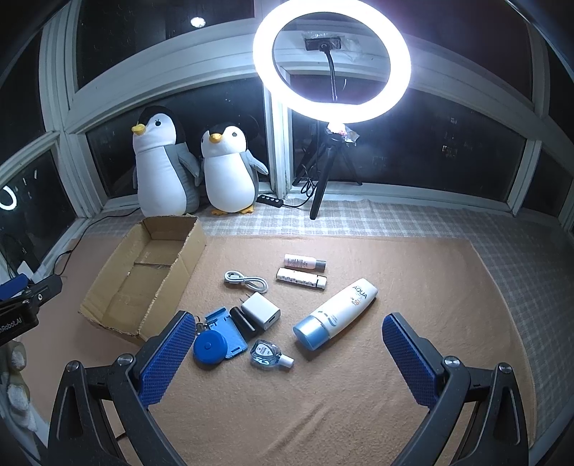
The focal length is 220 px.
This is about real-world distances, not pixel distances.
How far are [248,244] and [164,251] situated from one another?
0.187 metres

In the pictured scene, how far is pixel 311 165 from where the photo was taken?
1.582 ft

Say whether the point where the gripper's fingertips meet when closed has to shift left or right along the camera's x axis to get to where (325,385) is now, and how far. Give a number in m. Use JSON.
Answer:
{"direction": "right", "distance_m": 0.047}

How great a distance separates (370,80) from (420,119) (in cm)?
18.2

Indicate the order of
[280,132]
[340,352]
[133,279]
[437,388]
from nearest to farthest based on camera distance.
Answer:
[437,388]
[340,352]
[133,279]
[280,132]

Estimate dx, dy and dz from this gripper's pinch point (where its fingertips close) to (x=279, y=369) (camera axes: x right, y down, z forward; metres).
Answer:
(-0.012, 0.119, 0.129)

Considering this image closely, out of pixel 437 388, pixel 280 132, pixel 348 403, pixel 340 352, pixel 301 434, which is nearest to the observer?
pixel 437 388

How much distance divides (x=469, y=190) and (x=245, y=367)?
804 millimetres

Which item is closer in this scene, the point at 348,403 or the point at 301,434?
the point at 301,434

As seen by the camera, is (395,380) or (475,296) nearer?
(395,380)

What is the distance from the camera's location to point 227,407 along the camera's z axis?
0.714ft

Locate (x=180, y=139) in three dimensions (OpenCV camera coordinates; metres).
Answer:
(-0.255, -0.261, 0.439)

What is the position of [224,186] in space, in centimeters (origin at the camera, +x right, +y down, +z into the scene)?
(-13.9, -13.7, 45.9)

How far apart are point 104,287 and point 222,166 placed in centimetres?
34.8

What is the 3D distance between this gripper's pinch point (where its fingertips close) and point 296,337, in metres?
0.185

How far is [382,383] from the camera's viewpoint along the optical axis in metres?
0.231

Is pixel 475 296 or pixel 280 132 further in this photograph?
pixel 280 132

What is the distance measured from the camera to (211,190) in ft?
1.554

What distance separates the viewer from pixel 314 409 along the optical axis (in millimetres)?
216

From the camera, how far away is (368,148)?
509 millimetres

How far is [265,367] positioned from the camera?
10.23 inches

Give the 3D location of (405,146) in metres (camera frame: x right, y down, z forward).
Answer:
(0.314, -0.274, 0.489)

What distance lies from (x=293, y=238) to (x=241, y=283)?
0.146 metres

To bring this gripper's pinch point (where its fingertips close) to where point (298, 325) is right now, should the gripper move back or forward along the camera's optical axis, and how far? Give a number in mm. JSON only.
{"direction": "forward", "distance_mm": 149}

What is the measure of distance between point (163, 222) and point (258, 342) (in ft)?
1.085

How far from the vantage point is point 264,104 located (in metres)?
0.427

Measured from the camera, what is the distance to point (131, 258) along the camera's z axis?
15.48 inches
